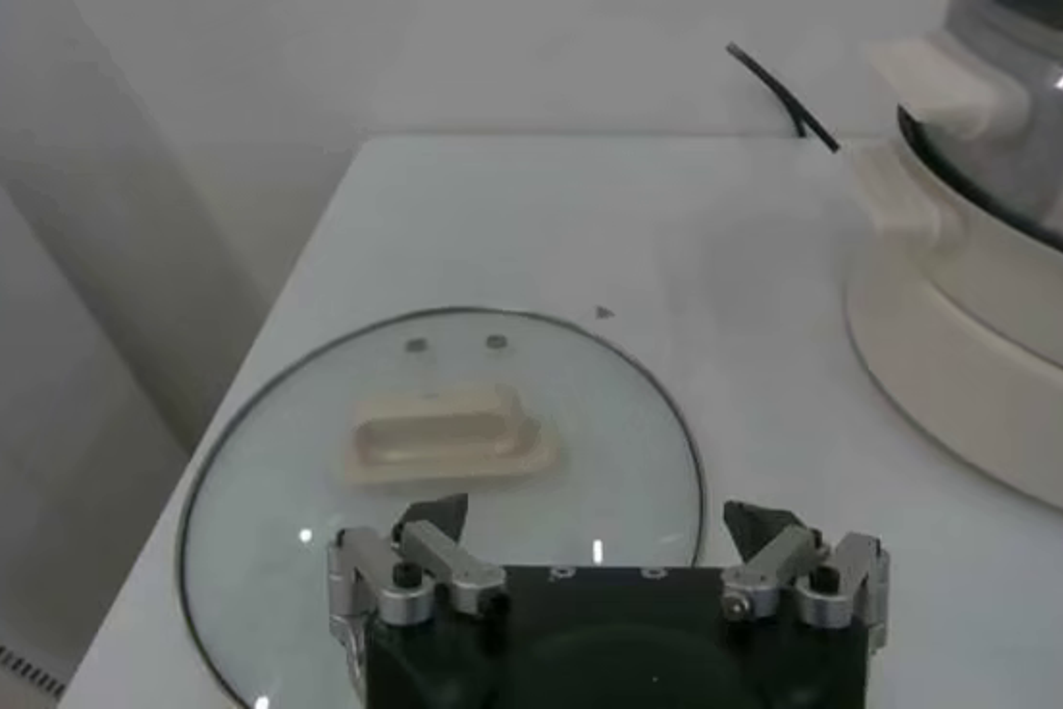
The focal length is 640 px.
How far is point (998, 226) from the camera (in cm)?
29.1
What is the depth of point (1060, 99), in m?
0.256
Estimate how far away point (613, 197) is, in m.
0.569
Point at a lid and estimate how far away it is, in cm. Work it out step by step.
Pixel: (476, 401)
Opposite edges: (180, 592), (661, 389)
Size in the image = √((661 - 180)² + (592 - 389)²) = 522 px
True size ≈ 28.6 cm
Depth = focal length · true size / size in the image = 640 · 28.6 / 522 = 35.1 cm
